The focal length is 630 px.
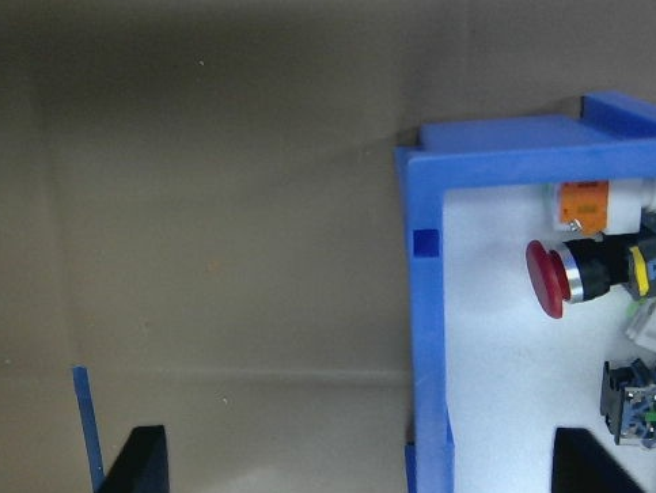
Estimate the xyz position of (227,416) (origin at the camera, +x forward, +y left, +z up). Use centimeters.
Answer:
(39.7, 6.4, -10.8)

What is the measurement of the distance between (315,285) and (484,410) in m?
0.117

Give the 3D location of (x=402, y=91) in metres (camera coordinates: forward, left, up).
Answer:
(0.327, -0.039, 0.080)

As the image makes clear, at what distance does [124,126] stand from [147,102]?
2.0cm

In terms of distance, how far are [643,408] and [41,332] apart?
34.1 cm

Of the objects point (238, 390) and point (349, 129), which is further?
point (238, 390)

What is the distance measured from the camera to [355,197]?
13.64 inches

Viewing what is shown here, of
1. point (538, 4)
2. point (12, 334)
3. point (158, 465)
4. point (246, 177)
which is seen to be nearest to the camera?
point (158, 465)

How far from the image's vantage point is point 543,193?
12.37 inches

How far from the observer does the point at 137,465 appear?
4.81 inches

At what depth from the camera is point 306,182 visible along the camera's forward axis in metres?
0.345

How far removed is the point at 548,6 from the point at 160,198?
226 millimetres

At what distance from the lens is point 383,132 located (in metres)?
0.334

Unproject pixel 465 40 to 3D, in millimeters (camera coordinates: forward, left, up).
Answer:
(317, -68, 103)

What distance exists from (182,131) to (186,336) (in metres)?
0.125

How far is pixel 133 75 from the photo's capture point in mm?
333

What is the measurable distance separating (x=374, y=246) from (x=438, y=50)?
0.358 feet

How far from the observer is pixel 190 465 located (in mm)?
410

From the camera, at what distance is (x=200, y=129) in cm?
34.0

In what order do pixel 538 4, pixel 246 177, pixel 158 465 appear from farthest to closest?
1. pixel 246 177
2. pixel 538 4
3. pixel 158 465

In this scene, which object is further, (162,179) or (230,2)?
(162,179)

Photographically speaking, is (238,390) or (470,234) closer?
(470,234)

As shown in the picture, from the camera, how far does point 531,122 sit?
310 mm
